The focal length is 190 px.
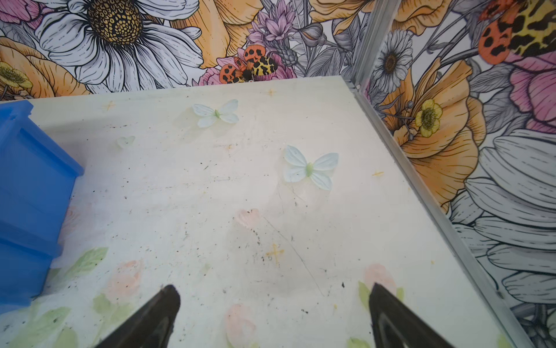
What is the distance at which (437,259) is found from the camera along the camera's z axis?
269 millimetres

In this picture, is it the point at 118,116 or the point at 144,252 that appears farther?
the point at 118,116

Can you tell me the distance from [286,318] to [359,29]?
58.7 centimetres

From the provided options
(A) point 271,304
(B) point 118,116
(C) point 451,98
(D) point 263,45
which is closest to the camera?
(A) point 271,304

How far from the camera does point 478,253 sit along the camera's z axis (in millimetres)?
310

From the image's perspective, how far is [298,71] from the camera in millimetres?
529

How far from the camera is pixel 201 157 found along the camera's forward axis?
0.359m

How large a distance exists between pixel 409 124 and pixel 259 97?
338mm

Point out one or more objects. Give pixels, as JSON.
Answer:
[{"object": "bin", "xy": [30, 181]}]

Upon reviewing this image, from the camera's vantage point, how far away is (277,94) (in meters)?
0.468

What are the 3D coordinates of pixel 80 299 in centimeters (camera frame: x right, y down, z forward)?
(-23.6, 13.4, 23.6)

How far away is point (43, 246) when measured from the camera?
241 millimetres

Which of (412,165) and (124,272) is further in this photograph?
(412,165)

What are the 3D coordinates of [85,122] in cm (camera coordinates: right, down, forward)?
(-39.1, -11.6, 40.6)

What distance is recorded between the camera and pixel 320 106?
0.448 m

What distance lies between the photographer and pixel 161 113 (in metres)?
0.427

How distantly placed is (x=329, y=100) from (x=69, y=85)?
0.625 meters

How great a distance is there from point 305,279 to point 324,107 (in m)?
0.347
